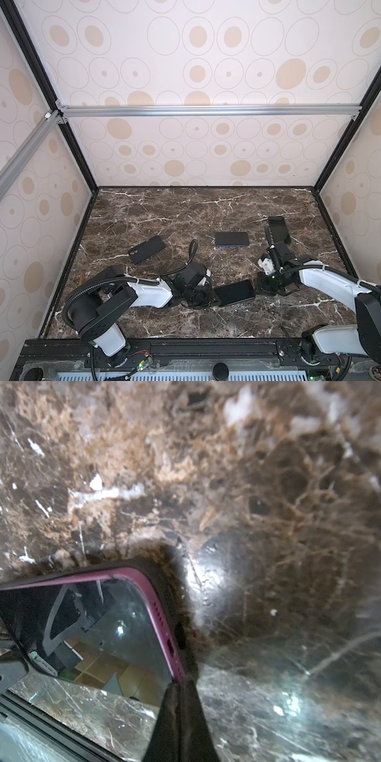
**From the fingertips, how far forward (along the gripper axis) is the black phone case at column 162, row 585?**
1.7 centimeters

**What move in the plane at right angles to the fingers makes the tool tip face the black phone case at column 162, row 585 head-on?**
0.7 centimeters left and 4.1 centimeters up

